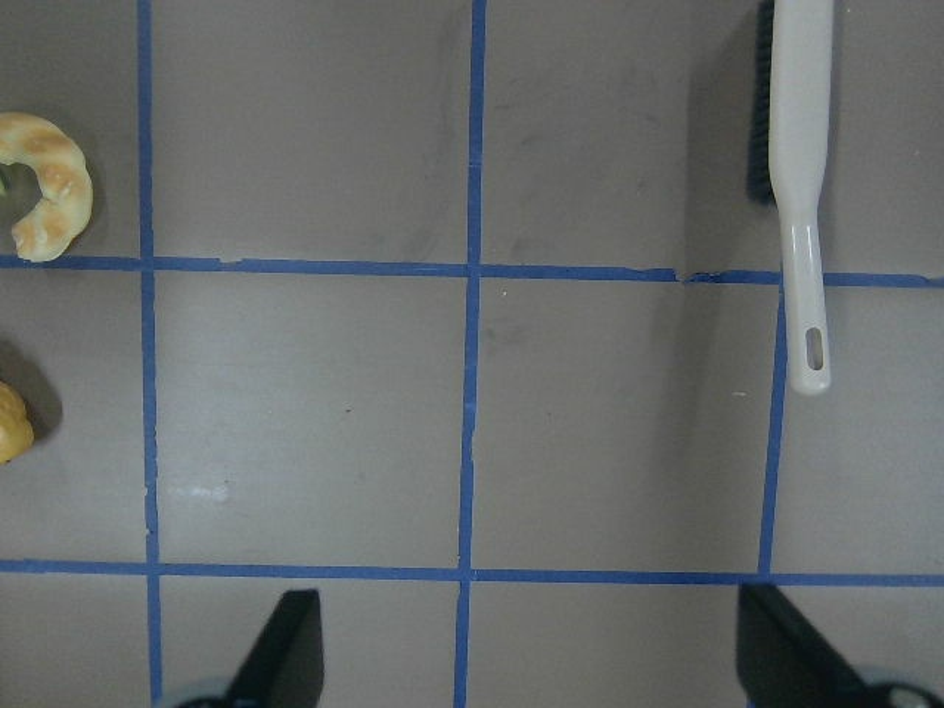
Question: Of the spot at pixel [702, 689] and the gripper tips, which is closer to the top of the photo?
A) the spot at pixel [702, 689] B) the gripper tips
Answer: B)

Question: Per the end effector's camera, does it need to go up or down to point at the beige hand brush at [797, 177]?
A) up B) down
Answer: A)

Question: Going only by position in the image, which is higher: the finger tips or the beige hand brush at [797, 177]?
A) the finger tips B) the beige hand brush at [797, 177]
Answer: B)

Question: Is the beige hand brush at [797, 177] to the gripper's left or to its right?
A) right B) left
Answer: A)

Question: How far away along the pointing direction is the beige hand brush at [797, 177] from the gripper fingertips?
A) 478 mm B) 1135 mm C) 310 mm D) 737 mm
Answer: C)

